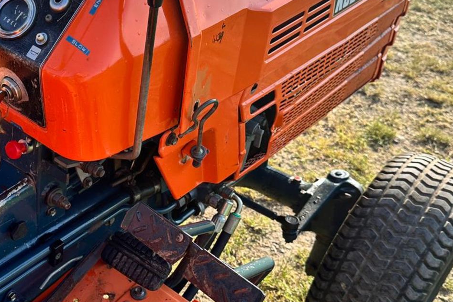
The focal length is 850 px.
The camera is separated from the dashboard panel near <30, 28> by 1.12 m.
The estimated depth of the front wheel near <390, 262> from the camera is 1.47 m.
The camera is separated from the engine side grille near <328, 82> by 1.56 m.
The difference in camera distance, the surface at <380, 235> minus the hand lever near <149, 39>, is 0.43 m.
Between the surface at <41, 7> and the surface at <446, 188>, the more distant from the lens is the surface at <446, 188>.
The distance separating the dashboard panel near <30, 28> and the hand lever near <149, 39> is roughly 0.17 m.
